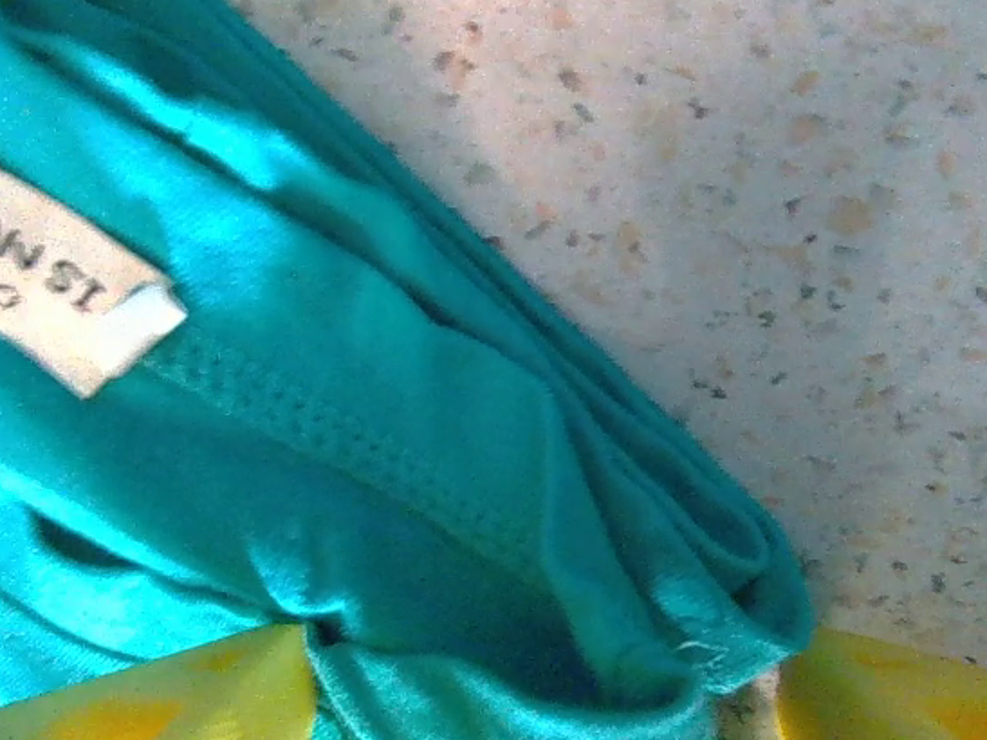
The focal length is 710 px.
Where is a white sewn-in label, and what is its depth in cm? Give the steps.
Pixel: (42, 277)
Edge pixels: (1, 334), (77, 215)
Span in the image = √((77 − 1)² + (334 − 215)²) = 141 px
Physical span ≈ 1.7 cm
Distance = focal length × physical span / span in the image = 710 × 1.7 / 141 = 8.6 cm
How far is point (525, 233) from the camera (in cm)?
8.5
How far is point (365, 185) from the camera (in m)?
0.081
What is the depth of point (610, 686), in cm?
8.0
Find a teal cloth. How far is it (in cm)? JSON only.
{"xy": [374, 448], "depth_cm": 8.2}
